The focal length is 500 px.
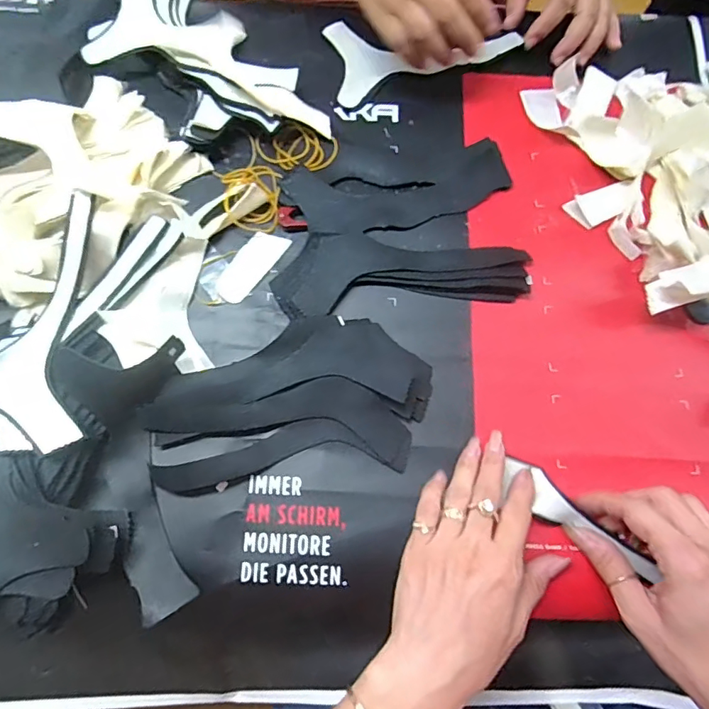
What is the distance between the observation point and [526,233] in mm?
412

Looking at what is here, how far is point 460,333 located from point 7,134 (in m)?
0.362

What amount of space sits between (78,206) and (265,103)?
167 mm

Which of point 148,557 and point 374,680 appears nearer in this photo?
point 374,680

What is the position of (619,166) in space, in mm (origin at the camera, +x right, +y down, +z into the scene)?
(227, -162, 430)

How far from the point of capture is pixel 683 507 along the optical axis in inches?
12.60

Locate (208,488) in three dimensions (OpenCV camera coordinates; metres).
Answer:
(-0.102, 0.093, 0.347)

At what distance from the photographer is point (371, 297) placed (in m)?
0.387

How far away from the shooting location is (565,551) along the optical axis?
349mm

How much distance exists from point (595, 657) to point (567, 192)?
374 mm

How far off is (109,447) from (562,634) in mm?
378

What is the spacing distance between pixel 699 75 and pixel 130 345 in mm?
560

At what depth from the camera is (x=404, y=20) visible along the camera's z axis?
38.2 cm

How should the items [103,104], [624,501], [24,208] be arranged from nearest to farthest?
[624,501], [24,208], [103,104]

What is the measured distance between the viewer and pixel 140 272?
14.26 inches

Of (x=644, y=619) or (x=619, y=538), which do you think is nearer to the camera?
(x=644, y=619)

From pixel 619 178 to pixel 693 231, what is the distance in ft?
0.237

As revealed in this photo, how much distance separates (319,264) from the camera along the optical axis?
0.383 meters

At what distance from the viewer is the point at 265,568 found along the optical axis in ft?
1.107

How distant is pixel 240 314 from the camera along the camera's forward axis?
15.13 inches

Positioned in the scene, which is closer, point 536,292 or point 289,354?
point 289,354

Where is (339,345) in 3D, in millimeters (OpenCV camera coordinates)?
(-11, -7, 368)

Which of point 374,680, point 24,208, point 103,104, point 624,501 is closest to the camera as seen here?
point 374,680
